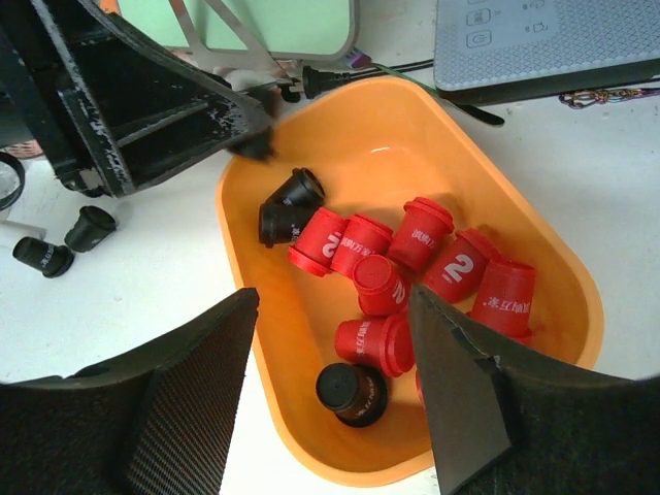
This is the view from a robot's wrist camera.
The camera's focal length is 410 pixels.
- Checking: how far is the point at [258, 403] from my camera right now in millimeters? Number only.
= 274
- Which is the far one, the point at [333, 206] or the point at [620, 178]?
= point at [333, 206]
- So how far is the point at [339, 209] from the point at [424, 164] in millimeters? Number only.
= 75
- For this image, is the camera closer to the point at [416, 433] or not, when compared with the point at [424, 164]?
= yep
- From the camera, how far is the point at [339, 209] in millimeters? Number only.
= 326
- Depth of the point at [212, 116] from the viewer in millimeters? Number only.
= 205
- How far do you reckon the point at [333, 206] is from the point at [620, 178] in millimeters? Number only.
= 200
